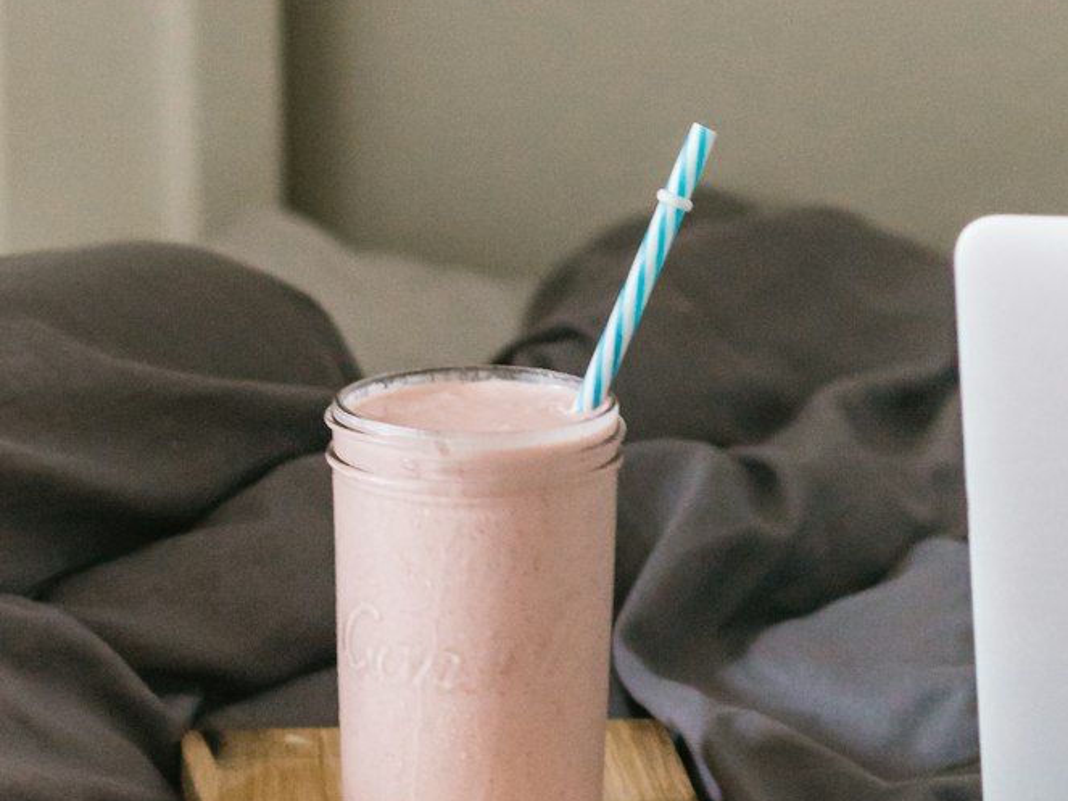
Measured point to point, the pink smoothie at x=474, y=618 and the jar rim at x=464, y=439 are 51 millimeters apart.
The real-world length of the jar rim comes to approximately 83 millimeters.
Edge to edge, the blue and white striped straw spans 7 millimeters.
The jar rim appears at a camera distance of 1025 millimeters.
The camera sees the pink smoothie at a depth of 1033 millimeters.
